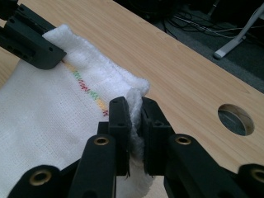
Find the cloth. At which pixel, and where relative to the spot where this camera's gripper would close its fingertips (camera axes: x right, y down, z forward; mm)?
[44,119], offset (-55, 7, -3)

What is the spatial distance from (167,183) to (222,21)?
2.183 metres

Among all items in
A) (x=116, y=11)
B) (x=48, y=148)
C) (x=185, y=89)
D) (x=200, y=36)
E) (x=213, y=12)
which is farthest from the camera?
(x=213, y=12)

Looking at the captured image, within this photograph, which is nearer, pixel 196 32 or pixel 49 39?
pixel 49 39

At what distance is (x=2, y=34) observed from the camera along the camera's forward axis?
10.4 centimetres

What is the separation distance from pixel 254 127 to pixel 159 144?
23.5 centimetres

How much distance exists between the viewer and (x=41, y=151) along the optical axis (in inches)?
4.17

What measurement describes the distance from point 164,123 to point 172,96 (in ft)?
0.607

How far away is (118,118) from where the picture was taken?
7.8cm

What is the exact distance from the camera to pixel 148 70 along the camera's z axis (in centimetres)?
27.9

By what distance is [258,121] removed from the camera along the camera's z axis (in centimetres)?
26.3

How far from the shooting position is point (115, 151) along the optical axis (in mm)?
63

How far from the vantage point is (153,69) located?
28.2 cm

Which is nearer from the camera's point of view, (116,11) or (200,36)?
(116,11)

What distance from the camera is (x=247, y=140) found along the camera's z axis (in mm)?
239

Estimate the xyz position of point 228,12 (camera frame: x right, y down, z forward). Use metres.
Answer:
(0.931, -0.848, 1.818)

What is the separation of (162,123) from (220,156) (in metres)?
0.175

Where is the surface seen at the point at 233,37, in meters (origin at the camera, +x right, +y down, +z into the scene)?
(0.944, -0.578, 1.759)
